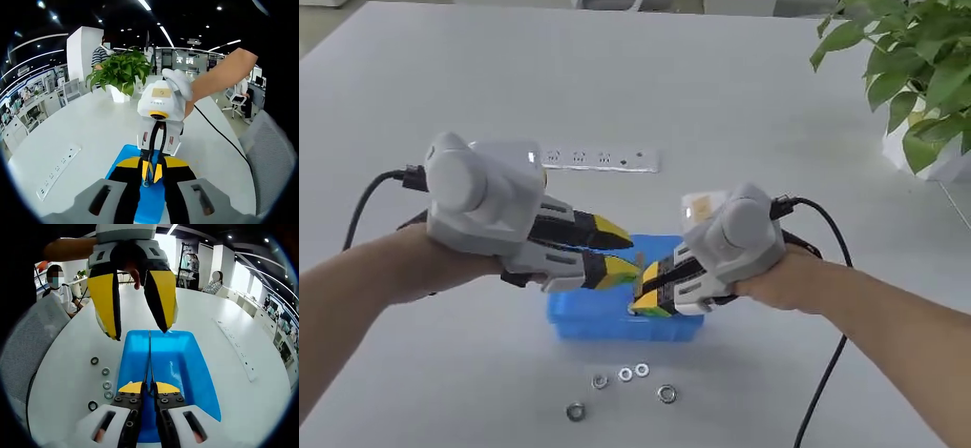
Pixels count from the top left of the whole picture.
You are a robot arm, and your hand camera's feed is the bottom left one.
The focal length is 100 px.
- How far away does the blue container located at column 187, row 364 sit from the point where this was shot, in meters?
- Close to 0.170 meters.
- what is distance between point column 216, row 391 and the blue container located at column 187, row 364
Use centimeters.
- About 8.4 centimeters, straight-line.
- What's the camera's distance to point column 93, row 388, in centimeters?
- Depth: 13.5 centimeters.
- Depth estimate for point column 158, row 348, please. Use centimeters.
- Its depth is about 19.4 centimeters.
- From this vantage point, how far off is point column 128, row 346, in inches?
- Roughly 6.2 inches.
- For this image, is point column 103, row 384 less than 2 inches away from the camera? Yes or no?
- no
